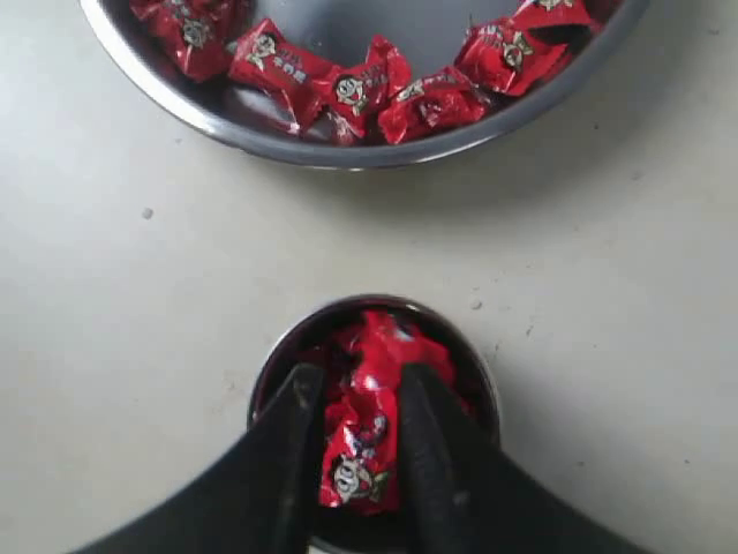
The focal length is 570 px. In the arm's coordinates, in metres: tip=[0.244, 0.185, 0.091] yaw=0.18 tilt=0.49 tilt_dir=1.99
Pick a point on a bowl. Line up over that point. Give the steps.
Bowl: pixel (324, 25)
Where the gripper would land: (378, 386)
Offset right in the picture: about -0.032 m
Offset up in the picture: about 0.143 m
Picture right, in the arm's axes = (cos(yaw), sin(yaw)) = (cos(0.18), sin(0.18)) = (0.984, 0.179)
Picture up, in the arm's axes = (-sin(yaw), cos(yaw)) = (-0.179, 0.984)
Move = offset right * picture right + offset up * picture up = -0.032 * (0.984, 0.179) + 0.143 * (-0.179, 0.984) = (-0.057, 0.135) m
Target = tip + move = (0.244, 0.185) + (-0.057, 0.135) = (0.187, 0.320) m
Length of the move = sqrt((-0.057)^2 + 0.135^2) = 0.147 m
Lined up before the move (within 0.02 m)? 0.147 >= 0.02, so no
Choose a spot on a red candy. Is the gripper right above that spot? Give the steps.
Red candy: pixel (442, 100)
Where the gripper would land: (378, 386)
Offset right in the picture: about 0.018 m
Offset up in the picture: about 0.100 m
Picture right, in the arm's axes = (cos(yaw), sin(yaw)) = (cos(0.18), sin(0.18)) = (0.984, 0.179)
Picture up, in the arm's axes = (-sin(yaw), cos(yaw)) = (-0.179, 0.984)
Move = offset right * picture right + offset up * picture up = 0.018 * (0.984, 0.179) + 0.100 * (-0.179, 0.984) = (0.000, 0.102) m
Target = tip + move = (0.244, 0.185) + (0.000, 0.102) = (0.244, 0.287) m
Length of the move = sqrt(0.000^2 + 0.102^2) = 0.102 m
Lined up (within 0.02 m)? 0.102 >= 0.02, so no
